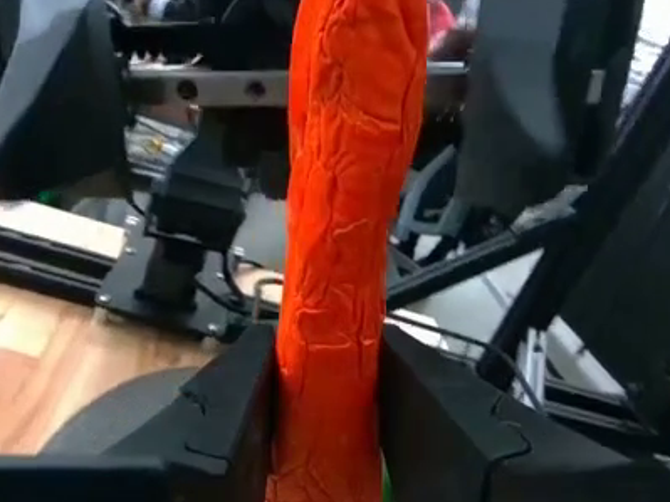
<question>Estimate depth: pixel 19,420.</question>
<answer>36.8 cm</answer>
<question>How much more depth does pixel 654,121 have than pixel 257,336?</question>
<answer>39.4 cm</answer>
<question>what is distance of pixel 586,442 to the camera</question>
<answer>6.5 cm</answer>
<question>How distant is pixel 368,12 from pixel 257,336?</question>
<answer>5.6 cm</answer>
<question>How far off is pixel 160,104 from whoever took this picture?</question>
<answer>17.3 cm</answer>
